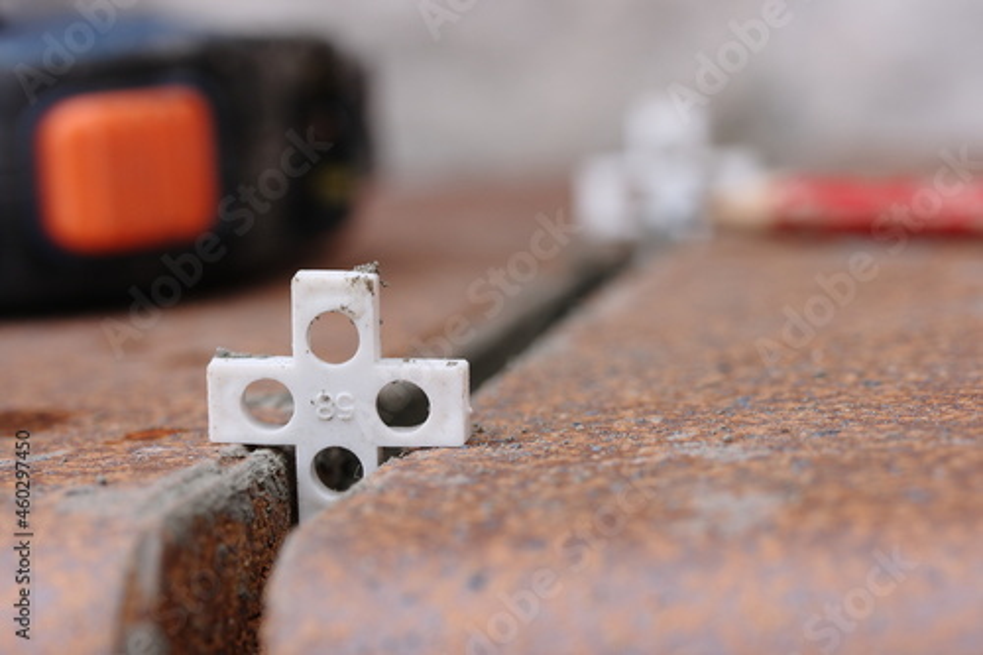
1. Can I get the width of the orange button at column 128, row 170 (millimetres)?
I'd estimate 27 mm.
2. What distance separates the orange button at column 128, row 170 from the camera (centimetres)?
The camera is 29.2 cm from the orange button at column 128, row 170.
